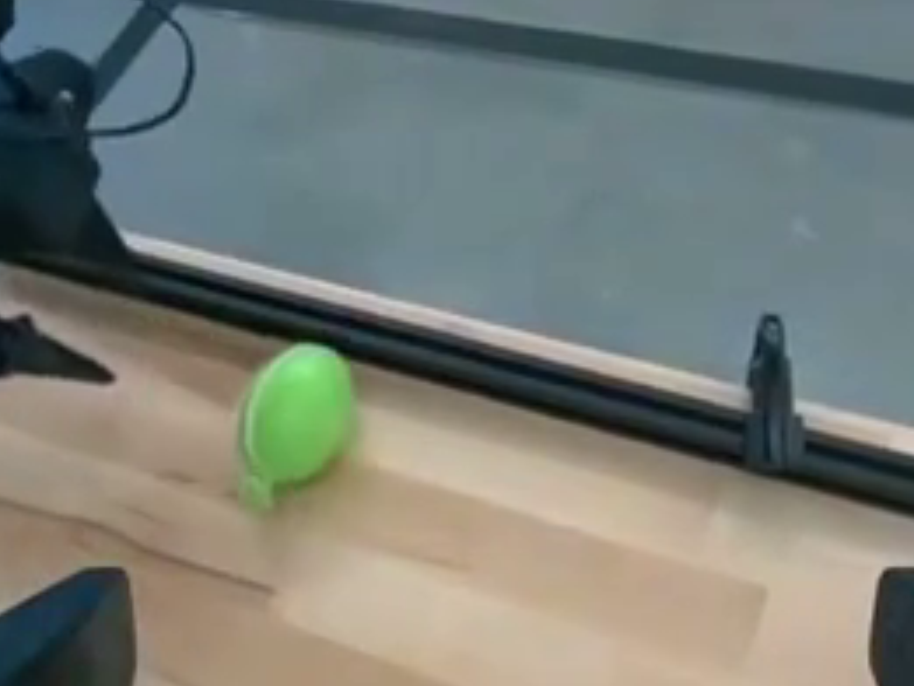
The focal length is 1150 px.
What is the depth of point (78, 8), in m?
2.212
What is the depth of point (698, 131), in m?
1.757
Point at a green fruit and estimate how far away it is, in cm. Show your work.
Location: (299, 411)
Edges: (297, 348), (297, 484)
Apparent size = 484 − 348 = 136 px
Real size ≈ 6.4 cm
Depth = focal length × real size ÷ apparent size = 1150 × 6.4 ÷ 136 = 54.1 cm
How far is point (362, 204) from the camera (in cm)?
178.9
